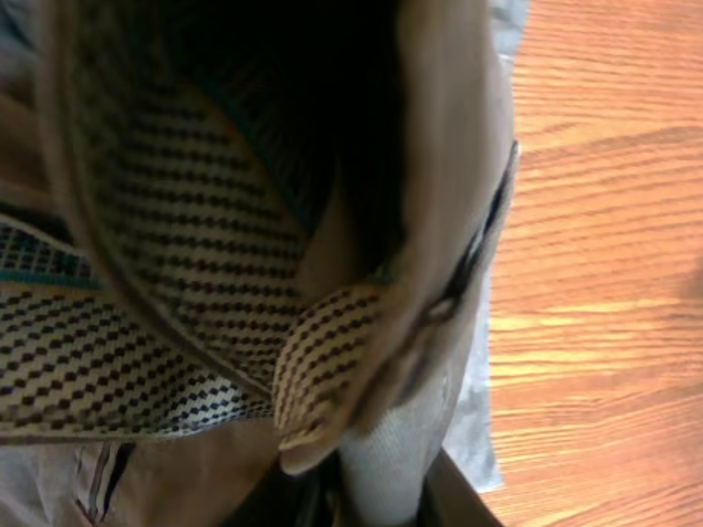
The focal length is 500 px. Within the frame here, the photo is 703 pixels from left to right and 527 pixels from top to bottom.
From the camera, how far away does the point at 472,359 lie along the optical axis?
31.7 centimetres

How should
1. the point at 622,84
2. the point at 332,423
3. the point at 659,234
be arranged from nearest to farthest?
the point at 332,423 < the point at 622,84 < the point at 659,234

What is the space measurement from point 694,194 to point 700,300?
8.1 cm

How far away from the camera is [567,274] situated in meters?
0.323

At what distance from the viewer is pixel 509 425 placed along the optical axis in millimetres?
337

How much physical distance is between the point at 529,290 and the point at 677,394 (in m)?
0.169

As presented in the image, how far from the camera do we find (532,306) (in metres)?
0.321

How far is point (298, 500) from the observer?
6.2cm

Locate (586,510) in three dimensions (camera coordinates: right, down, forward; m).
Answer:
(0.181, 0.191, 0.373)

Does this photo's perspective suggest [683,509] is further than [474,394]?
Yes

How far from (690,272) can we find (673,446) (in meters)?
0.144

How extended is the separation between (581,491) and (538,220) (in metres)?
0.215

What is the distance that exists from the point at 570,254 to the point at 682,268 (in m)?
0.099

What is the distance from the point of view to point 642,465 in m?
0.378

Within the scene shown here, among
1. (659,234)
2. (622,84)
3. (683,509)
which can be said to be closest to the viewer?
(622,84)

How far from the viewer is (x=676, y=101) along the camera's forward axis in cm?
31.5

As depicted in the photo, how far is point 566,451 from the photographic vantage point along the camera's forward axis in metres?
0.355

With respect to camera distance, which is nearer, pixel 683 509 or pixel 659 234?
pixel 659 234

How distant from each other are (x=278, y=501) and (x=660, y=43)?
0.360 metres

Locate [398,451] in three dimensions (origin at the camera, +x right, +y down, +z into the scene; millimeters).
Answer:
(7, 26, 70)

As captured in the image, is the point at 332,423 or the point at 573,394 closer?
the point at 332,423

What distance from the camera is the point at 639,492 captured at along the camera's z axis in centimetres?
38.4

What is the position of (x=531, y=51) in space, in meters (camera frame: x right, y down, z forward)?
(0.105, -0.124, 0.284)
